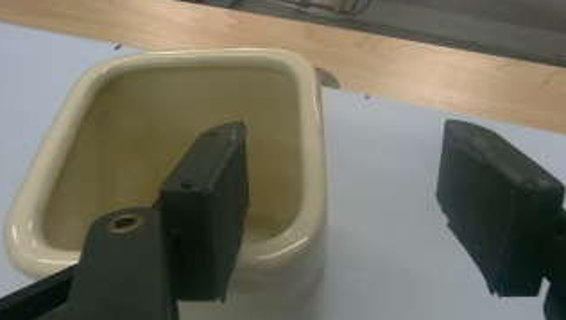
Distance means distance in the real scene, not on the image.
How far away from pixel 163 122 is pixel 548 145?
237 mm

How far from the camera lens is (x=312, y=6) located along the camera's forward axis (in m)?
1.553

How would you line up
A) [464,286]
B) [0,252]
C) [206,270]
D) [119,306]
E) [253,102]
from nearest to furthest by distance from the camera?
[119,306]
[206,270]
[253,102]
[464,286]
[0,252]

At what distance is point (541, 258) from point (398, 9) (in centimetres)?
162.9

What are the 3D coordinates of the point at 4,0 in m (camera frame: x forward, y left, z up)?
(0.403, 0.272, 0.157)

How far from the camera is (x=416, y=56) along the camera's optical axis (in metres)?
0.333

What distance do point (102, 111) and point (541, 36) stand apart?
1.690m

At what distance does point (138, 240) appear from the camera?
2.67 inches

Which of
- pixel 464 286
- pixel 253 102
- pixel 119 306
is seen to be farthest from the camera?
pixel 464 286

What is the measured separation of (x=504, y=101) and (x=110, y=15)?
1.194ft

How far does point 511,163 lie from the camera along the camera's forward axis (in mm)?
75

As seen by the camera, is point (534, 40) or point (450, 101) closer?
point (450, 101)

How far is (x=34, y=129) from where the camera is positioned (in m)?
0.270

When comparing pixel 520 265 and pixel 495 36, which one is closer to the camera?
pixel 520 265

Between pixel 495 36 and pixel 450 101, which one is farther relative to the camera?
pixel 495 36

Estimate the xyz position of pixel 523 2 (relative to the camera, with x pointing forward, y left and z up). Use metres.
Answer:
(1.534, -1.012, 0.664)

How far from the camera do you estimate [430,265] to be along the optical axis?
20.0 cm

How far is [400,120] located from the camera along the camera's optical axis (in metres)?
0.261

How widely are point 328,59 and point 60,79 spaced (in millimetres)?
207

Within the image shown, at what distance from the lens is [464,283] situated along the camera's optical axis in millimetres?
194

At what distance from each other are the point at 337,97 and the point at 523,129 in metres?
0.130

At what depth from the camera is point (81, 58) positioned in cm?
31.1

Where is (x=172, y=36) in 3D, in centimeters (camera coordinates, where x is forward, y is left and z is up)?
(36.0, 9.9, 11.2)
